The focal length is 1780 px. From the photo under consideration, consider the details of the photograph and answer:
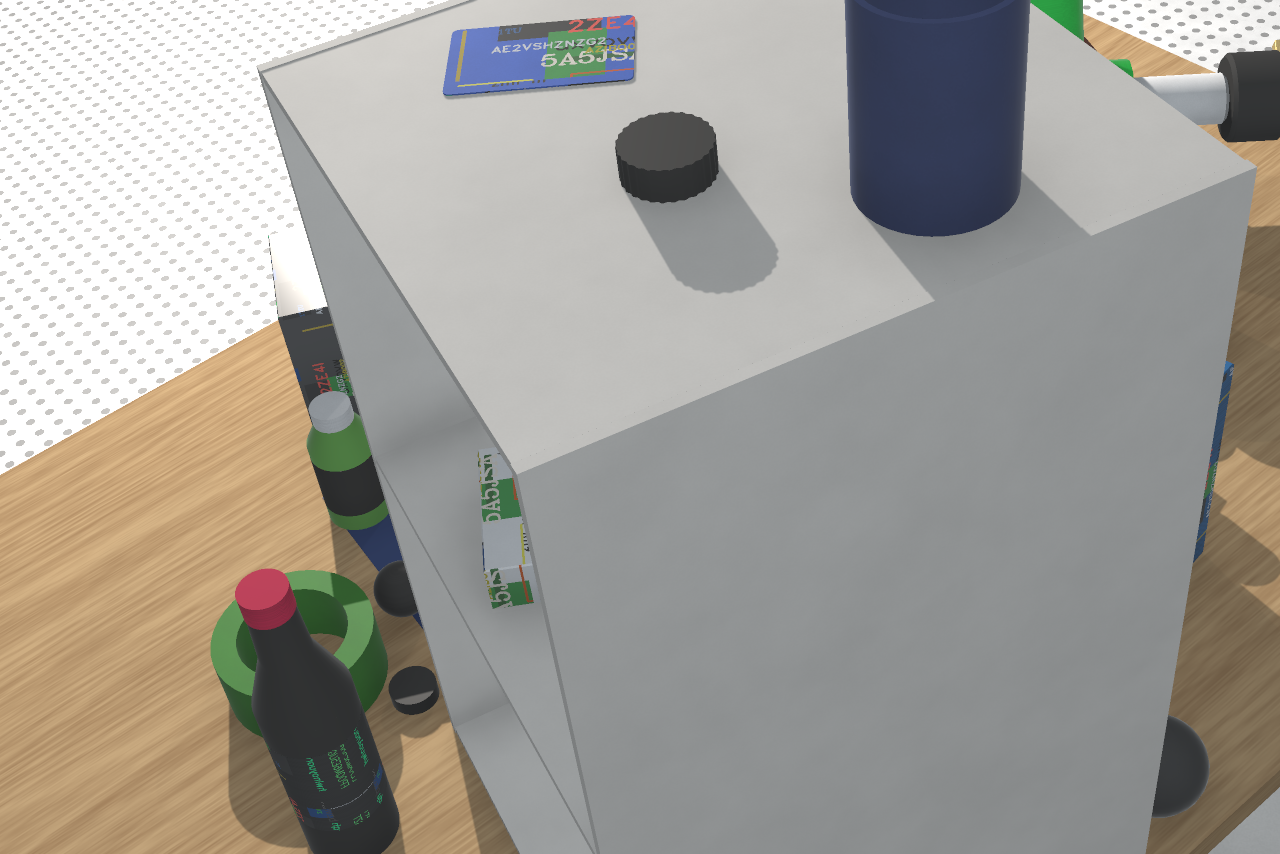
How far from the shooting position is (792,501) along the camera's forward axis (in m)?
0.69

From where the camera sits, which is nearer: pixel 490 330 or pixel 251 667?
pixel 490 330

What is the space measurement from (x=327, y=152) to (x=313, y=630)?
0.56 m

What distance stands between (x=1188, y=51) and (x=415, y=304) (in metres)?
2.31

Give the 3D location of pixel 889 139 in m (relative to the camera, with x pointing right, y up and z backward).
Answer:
(0.093, 0.107, -0.665)

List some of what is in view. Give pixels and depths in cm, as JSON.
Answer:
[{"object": "ball", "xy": [394, 590], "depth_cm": 123.1}, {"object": "cap", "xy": [413, 690], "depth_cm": 119.6}]

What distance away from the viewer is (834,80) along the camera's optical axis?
77.3 cm

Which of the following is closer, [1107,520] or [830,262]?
[830,262]

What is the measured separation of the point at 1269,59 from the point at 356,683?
86.9 centimetres

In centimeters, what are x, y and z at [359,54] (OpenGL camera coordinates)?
(-13.1, 17.3, -83.0)

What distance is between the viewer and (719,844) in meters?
0.82

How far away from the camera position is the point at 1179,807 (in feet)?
3.44

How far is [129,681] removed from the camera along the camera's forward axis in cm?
124.4

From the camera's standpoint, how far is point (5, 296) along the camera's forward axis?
2.61m

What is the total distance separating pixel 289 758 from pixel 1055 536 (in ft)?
1.58

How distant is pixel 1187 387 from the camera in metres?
0.77

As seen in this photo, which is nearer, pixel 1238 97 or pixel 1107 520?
pixel 1107 520

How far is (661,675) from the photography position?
2.378 feet
